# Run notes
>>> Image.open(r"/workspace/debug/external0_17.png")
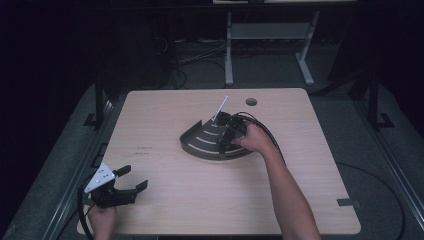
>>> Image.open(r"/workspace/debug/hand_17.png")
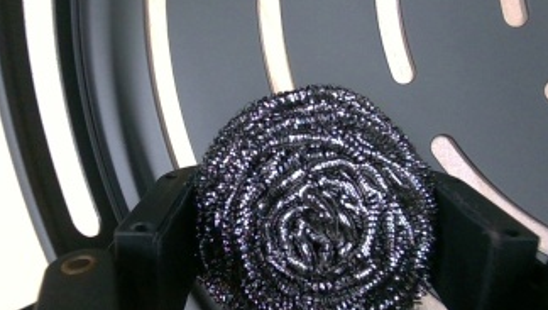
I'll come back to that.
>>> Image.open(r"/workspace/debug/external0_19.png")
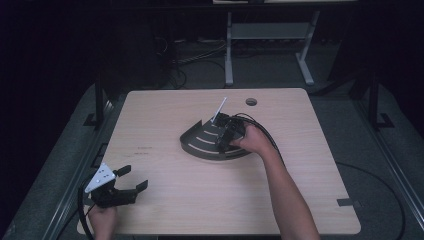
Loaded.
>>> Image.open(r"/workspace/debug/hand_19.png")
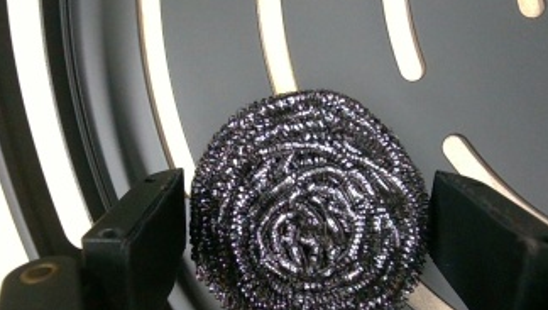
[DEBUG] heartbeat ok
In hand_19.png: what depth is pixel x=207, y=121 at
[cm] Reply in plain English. The distance from the camera to pixel x=207, y=121 is 12.4 cm.
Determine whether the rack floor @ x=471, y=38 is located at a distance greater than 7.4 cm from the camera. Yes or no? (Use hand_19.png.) yes
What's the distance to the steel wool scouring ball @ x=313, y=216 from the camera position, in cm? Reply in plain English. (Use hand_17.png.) The photo places the steel wool scouring ball @ x=313, y=216 at a depth of 6.6 cm.
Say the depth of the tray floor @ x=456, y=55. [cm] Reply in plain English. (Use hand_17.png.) From the lens, the tray floor @ x=456, y=55 is about 12.6 cm away.
